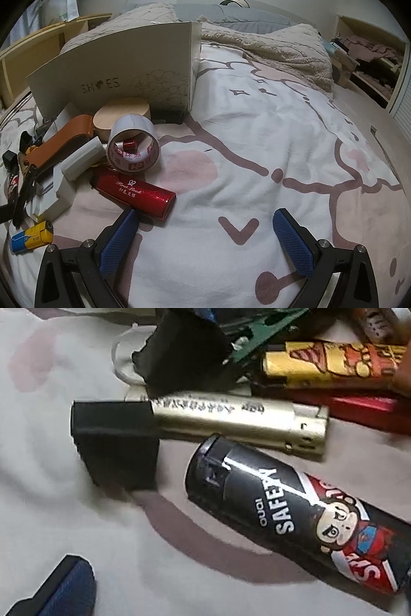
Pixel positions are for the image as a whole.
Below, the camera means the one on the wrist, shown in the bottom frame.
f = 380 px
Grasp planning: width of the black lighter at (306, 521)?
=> ~27 mm
